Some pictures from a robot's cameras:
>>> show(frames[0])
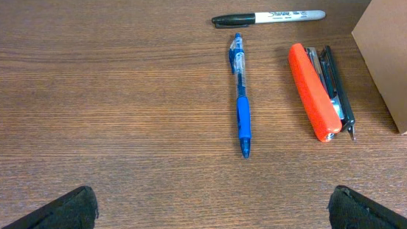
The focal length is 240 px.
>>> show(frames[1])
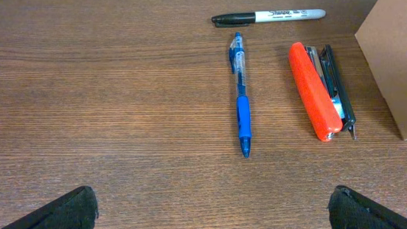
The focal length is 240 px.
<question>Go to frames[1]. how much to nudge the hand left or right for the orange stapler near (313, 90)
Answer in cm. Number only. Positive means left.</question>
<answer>-8.7</answer>
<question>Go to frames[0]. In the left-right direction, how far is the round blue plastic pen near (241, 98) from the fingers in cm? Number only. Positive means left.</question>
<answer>-2.4</answer>
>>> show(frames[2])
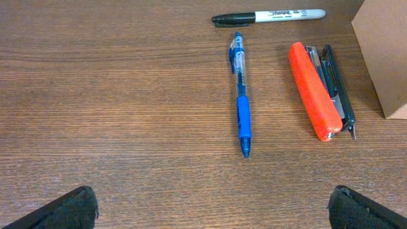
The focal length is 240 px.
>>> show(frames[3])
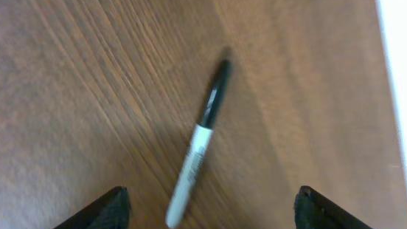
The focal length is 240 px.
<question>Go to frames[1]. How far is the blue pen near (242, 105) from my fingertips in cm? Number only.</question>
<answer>13.1</answer>
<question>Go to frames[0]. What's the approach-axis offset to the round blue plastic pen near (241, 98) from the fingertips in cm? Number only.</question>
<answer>13.5</answer>
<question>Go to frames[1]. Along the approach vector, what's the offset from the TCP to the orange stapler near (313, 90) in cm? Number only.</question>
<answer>13.1</answer>
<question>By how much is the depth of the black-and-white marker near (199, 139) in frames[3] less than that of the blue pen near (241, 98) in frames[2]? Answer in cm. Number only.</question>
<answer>3.5</answer>
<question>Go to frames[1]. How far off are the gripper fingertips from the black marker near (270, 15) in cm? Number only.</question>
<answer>24.5</answer>
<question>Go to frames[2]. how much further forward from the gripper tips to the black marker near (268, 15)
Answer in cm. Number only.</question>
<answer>23.1</answer>
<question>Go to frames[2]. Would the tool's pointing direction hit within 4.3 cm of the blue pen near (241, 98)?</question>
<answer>yes</answer>
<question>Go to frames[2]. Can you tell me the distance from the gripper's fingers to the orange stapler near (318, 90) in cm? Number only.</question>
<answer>15.9</answer>
